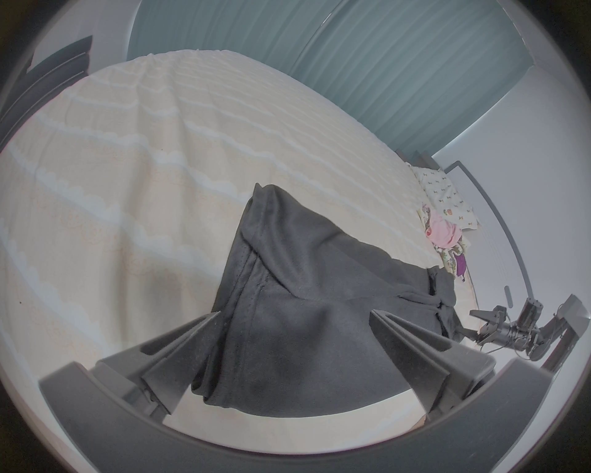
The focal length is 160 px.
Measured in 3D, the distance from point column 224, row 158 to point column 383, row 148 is 1.08 metres.
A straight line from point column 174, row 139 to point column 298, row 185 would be 0.16 metres long.
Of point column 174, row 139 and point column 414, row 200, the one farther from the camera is point column 414, row 200.
